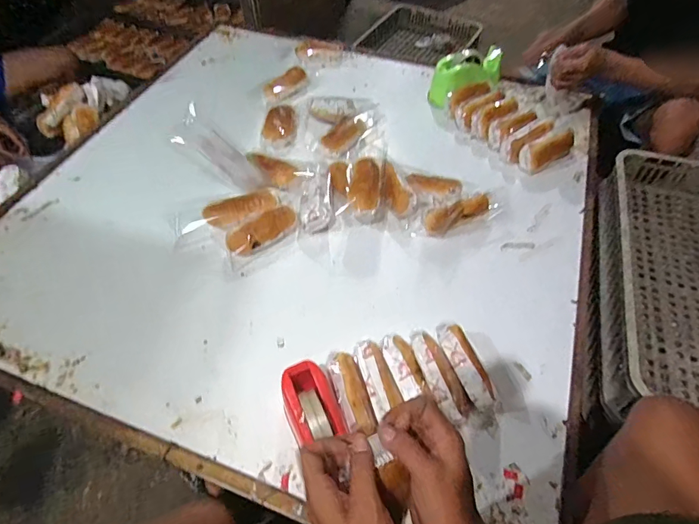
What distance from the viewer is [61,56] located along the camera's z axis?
141.9 cm

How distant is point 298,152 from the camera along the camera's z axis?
1026 millimetres

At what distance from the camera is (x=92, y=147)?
40.79 inches

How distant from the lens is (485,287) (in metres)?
0.82

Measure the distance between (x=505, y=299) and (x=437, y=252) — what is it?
160 millimetres

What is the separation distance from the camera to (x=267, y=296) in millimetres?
822

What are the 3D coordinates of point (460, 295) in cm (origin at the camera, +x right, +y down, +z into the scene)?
(21.2, 6.4, 80.9)

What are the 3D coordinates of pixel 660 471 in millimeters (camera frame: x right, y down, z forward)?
(354, 239, 485)

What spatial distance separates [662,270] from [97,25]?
8.115ft

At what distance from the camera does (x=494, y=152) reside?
1.05 m

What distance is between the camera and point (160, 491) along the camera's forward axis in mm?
612

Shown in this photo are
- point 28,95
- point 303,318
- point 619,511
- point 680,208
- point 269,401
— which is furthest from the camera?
point 28,95

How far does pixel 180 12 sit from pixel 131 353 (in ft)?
6.62

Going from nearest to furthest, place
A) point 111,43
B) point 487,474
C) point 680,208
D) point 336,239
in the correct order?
point 487,474, point 336,239, point 680,208, point 111,43

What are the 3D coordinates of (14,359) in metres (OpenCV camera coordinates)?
(-0.576, 0.169, 0.735)

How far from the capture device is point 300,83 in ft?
3.94

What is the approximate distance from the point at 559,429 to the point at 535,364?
0.11 meters

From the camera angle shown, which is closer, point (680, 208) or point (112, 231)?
point (112, 231)

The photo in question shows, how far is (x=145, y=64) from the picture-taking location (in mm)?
1894

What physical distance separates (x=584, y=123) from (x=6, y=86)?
1.64 metres

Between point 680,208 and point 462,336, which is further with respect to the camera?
point 680,208

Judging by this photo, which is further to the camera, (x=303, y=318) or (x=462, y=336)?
(x=303, y=318)

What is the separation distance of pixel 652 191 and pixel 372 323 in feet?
2.47
